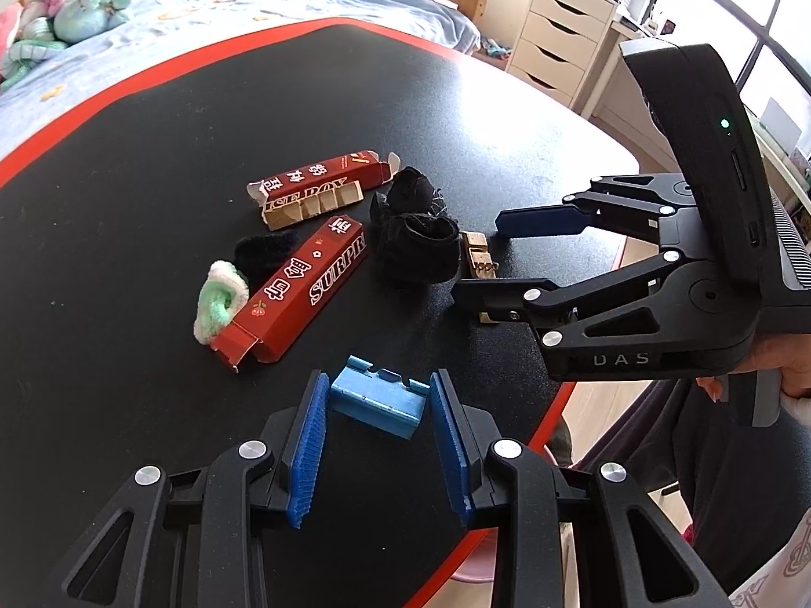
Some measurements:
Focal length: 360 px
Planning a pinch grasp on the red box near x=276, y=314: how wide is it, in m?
0.026
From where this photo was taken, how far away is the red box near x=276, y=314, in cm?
14.6
